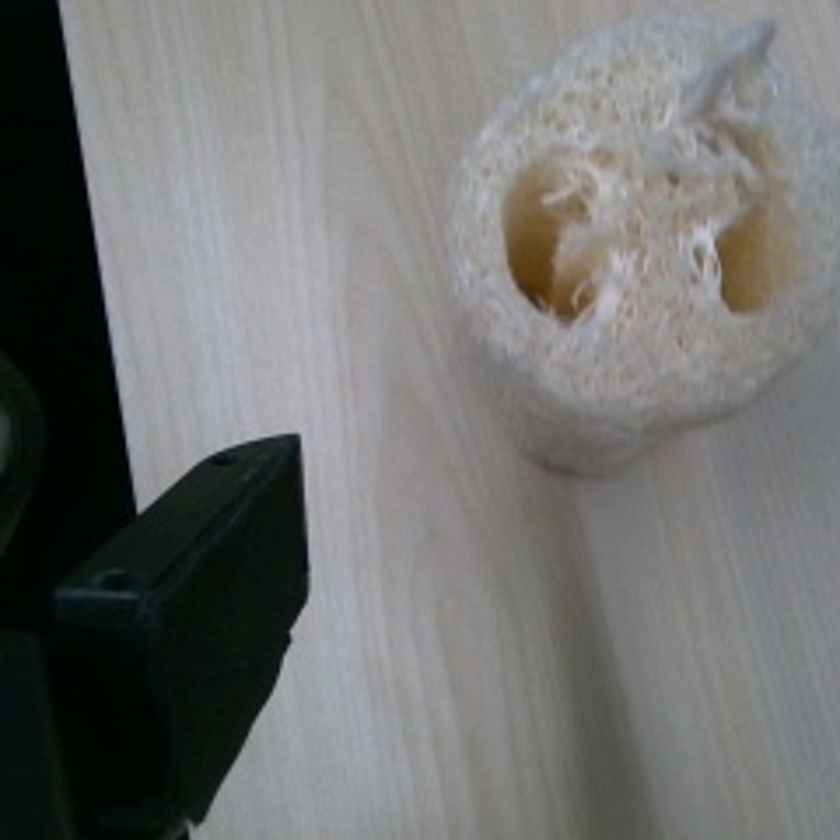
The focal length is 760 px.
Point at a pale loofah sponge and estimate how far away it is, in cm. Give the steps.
Location: (652, 194)
Edges: (467, 321), (830, 139)
Apparent size = √((830 - 467)² + (321 - 139)²) = 406 px
Physical size ≈ 6.0 cm
Distance = focal length · physical size / apparent size = 760 · 6.0 / 406 = 11.2 cm
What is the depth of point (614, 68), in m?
0.112
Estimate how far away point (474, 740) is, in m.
0.179
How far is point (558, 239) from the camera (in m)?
0.119
